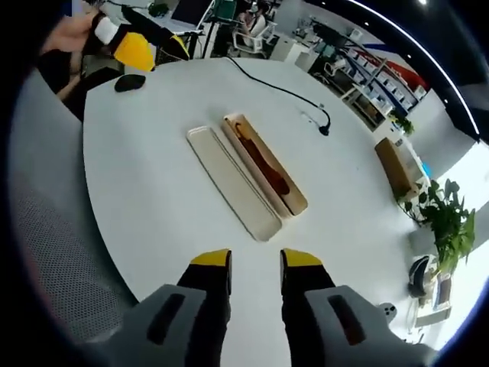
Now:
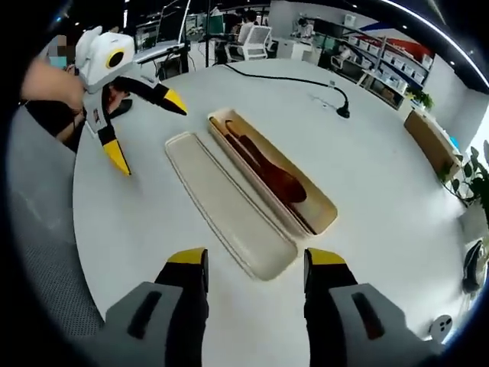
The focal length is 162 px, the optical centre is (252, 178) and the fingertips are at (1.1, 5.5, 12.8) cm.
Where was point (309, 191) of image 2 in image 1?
[291, 188]
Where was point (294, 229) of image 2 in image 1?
[280, 210]
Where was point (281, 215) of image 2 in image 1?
[272, 199]
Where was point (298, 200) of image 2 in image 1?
[283, 192]
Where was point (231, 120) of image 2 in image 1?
[240, 123]
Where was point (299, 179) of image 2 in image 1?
[286, 179]
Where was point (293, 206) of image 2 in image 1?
[280, 195]
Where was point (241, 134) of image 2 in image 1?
[248, 137]
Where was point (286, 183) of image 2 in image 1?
[276, 179]
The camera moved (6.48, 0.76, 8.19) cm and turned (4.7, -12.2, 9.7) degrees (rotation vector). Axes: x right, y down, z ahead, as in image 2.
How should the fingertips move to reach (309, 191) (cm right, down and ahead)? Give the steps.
In image 1: (291, 188)
Lens distortion: too large to triangulate
Depth by eye ≈ 17.7 cm
Right of the camera ≈ 6.5 cm
Down from the camera ≈ 1.5 cm
From the fingertips = (right, down, depth) − fingertips = (6.5, 1.5, 17.7) − (1.1, 5.5, 12.8) = (5.4, -4.0, 4.9) cm
Is that point where the fingertips would close? no
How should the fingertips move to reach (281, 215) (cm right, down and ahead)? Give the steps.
In image 1: (272, 199)
Lens distortion: small
With the camera's turn undone = (272, 199) rotated by (-4.7, 12.2, -9.7) degrees = (314, 207)
Parallax in x = 314 − 281 = 33 px
Pixels from centre = 314 − 252 = 62 px
Depth = (focal length × move right − pixels from centre × move ahead) ÷ parallax = (162 × 6.48 − 62 × 8.19) ÷ 33 = (1049.76 − 507.78) ÷ 33 = 541.98 ÷ 33 = 16.4 cm
Right of the camera = (x − centre x) × depth ÷ focal length = (281 − 252) × 16.4 ÷ 162 = 2.9 cm
Down from the camera = (y − centre y) × depth ÷ focal length = (215 − 178) × 16.4 ÷ 162 = 3.7 cm
From the fingertips = (right, down, depth) − fingertips = (2.9, 3.7, 16.4) − (1.1, 5.5, 12.8) = (1.8, -1.8, 3.6) cm
Is that point where the fingertips would close? no
